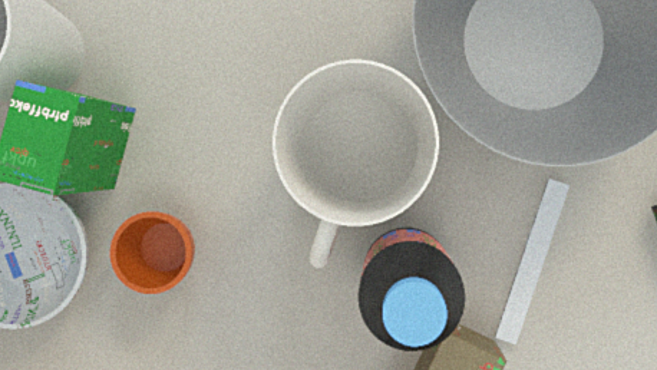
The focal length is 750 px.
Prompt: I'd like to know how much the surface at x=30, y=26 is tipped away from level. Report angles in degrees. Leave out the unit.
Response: 89

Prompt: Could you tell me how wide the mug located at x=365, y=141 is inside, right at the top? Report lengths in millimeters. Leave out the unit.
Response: 84

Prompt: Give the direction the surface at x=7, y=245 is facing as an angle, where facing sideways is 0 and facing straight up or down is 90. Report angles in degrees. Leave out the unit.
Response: 90

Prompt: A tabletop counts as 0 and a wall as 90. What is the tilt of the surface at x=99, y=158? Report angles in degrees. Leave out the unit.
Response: 90

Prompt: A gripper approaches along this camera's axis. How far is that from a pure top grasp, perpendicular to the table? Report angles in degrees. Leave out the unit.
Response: 5

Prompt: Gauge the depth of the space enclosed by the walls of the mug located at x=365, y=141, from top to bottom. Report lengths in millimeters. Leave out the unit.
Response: 100

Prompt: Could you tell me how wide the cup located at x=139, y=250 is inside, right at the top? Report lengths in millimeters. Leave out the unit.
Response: 44

